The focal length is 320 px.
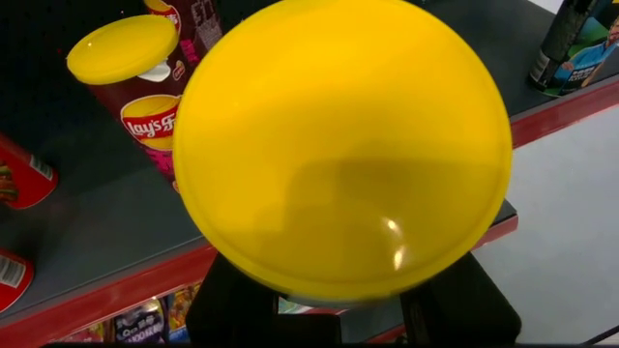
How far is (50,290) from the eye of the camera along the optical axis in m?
0.344

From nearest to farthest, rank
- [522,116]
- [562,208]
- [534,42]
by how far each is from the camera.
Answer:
[522,116]
[534,42]
[562,208]

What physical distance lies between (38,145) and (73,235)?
0.212 metres

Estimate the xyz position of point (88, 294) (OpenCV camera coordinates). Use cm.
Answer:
(-23.0, 12.3, 34.0)

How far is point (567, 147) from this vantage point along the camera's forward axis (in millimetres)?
1441

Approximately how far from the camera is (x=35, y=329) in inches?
13.37

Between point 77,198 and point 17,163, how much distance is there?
0.076m

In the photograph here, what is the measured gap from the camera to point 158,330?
70.5 centimetres

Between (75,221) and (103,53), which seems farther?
(75,221)

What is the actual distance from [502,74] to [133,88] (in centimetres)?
47.0

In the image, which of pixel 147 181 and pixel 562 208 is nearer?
pixel 147 181

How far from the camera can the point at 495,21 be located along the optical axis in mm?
525

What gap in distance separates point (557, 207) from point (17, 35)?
169.8 cm

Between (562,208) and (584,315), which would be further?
(562,208)

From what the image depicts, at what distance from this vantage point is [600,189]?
4.324 ft

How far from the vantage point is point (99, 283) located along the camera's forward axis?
1.124ft

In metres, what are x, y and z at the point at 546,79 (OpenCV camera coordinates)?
(0.313, -0.128, 0.403)

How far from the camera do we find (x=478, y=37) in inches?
19.93

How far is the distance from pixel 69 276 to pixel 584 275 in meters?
1.543

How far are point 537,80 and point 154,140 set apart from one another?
46.8 centimetres

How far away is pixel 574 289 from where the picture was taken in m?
1.134

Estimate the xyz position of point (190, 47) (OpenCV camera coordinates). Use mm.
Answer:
(-126, -146, 351)

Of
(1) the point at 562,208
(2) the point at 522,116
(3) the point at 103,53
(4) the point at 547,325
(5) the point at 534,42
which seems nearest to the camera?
(3) the point at 103,53
